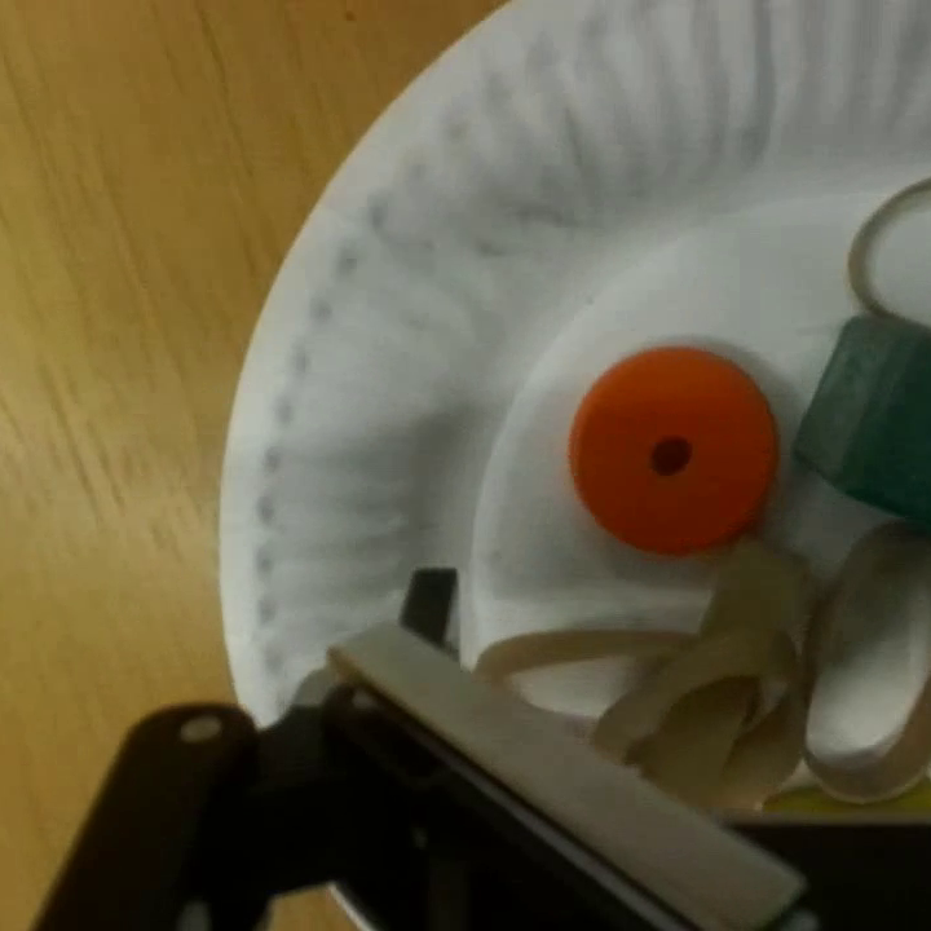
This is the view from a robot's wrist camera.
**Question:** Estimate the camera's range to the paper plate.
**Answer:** 17.3 centimeters

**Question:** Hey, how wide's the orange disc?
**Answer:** 3.8 centimeters

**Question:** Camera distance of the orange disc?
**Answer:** 17.9 centimeters

